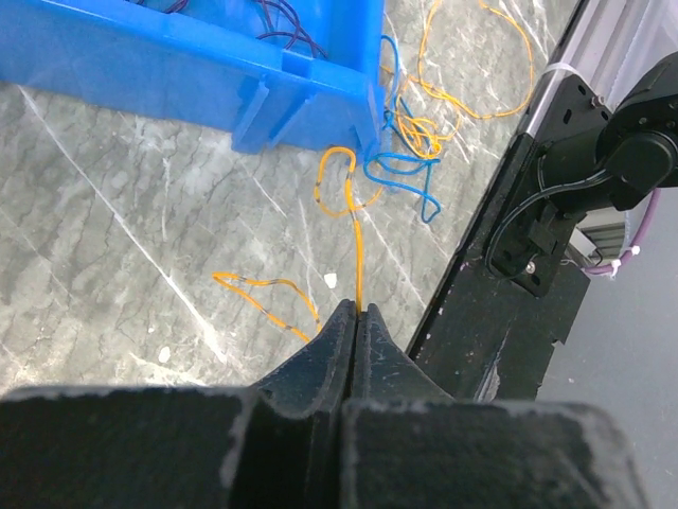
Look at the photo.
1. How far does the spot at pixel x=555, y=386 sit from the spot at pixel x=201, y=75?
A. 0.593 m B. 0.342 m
B
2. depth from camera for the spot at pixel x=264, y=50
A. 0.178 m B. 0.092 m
A
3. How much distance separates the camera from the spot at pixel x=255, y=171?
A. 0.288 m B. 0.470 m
A
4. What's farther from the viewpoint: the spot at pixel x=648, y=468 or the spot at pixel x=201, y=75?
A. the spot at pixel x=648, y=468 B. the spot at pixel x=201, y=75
A
